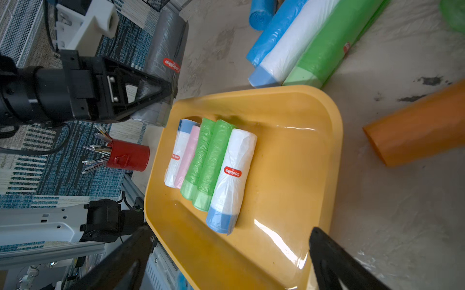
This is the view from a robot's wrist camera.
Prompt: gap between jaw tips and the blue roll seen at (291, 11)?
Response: About 11.7 inches.

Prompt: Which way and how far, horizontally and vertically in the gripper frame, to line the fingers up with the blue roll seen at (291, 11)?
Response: Right by 3.6 inches; up by 5.7 inches.

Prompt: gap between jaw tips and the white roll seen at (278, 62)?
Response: roughly 9.1 inches

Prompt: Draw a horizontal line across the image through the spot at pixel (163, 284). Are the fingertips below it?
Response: No.

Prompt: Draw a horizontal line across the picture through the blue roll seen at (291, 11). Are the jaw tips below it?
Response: Yes.

